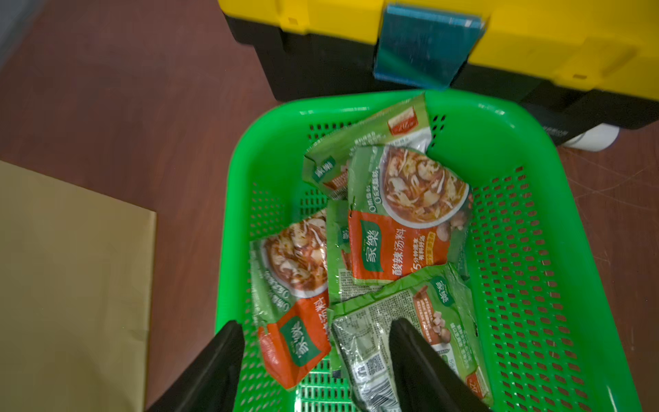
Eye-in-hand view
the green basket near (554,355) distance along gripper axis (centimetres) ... 4.6
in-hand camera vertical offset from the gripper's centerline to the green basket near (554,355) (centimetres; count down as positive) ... +8.4
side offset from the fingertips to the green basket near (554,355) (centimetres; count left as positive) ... -17.4
